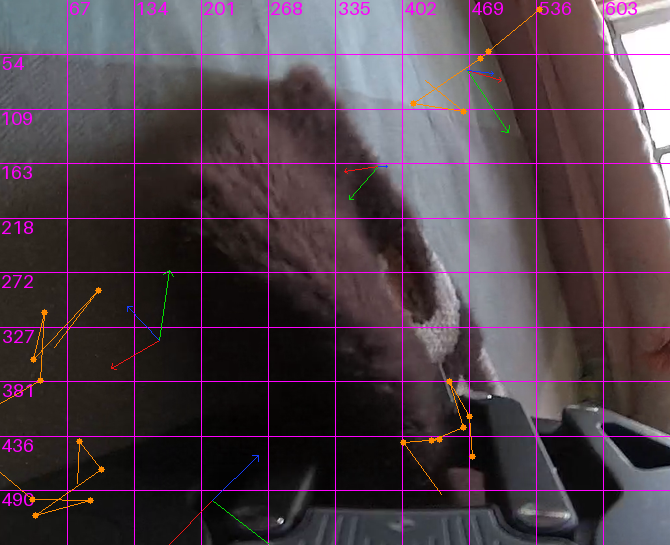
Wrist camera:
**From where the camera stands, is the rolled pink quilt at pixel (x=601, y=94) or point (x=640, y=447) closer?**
point (x=640, y=447)

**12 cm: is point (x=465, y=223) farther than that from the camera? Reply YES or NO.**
YES

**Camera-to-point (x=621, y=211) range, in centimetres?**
~58.5 cm

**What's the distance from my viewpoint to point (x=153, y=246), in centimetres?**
~9.9 cm

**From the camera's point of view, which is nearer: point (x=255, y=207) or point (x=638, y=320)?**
point (x=255, y=207)

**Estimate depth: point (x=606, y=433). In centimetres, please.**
~7.7 cm

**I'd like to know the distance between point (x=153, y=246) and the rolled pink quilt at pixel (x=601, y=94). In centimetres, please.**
~66.9 cm

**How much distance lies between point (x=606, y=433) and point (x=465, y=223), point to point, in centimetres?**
~21.4 cm

